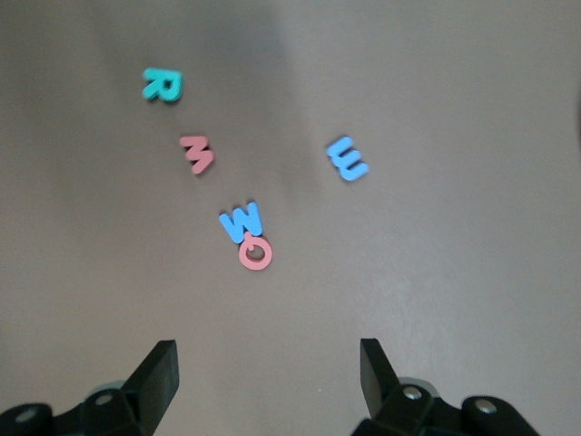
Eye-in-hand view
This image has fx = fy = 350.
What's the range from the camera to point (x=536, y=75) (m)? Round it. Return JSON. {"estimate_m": 0.30}
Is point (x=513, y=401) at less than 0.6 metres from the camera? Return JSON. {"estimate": true}
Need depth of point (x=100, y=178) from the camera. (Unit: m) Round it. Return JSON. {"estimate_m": 0.34}
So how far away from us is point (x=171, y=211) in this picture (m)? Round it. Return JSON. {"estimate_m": 0.34}
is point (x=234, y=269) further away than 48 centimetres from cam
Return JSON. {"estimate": false}
